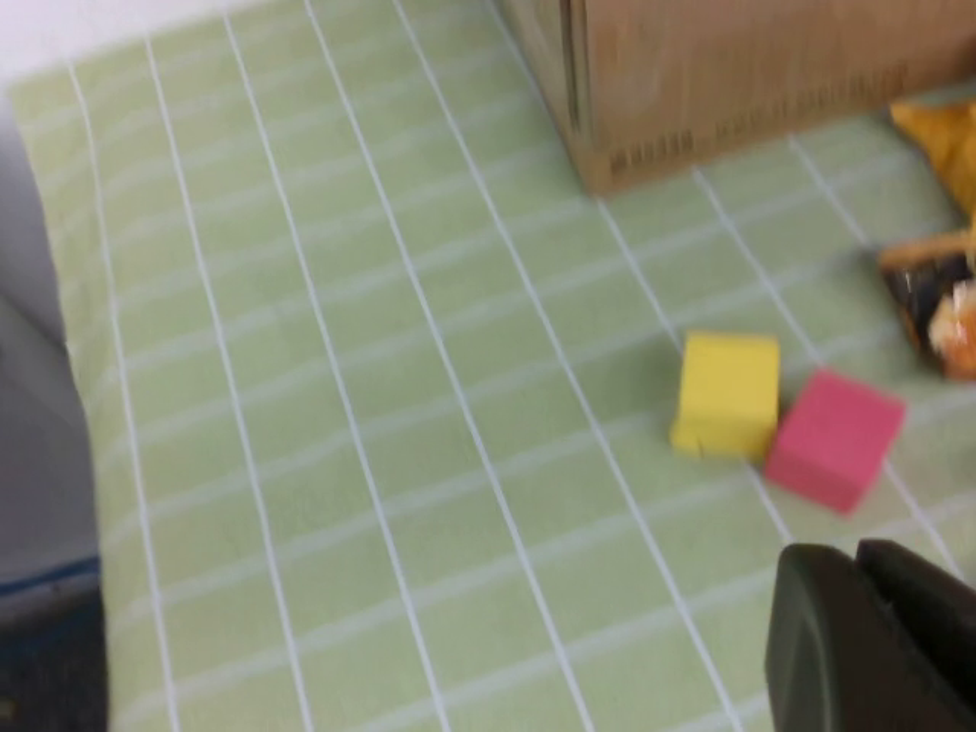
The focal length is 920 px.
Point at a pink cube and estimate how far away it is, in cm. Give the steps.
Pixel: (834, 439)
Edge pixels: (806, 496), (861, 382)
Apparent span = √((861 - 806)² + (496 - 382)²) = 127 px
Real span ≈ 5.0 cm
Depth = focal length · real span / apparent span = 920 · 5.0 / 127 = 36.2 cm
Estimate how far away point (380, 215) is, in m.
0.487
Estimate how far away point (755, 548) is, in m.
0.371
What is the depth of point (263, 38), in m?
0.572
